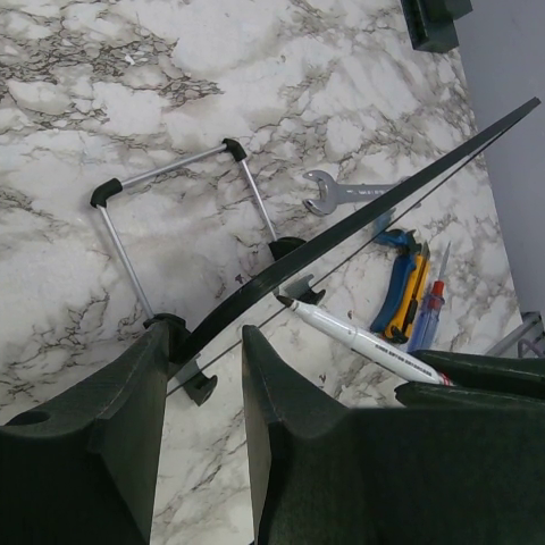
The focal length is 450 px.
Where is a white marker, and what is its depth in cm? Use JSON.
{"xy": [411, 369], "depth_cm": 18.5}
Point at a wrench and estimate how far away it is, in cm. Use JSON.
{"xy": [336, 193], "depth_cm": 47.6}
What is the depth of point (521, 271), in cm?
76.7
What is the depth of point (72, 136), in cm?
30.8
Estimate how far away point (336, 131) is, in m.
0.498
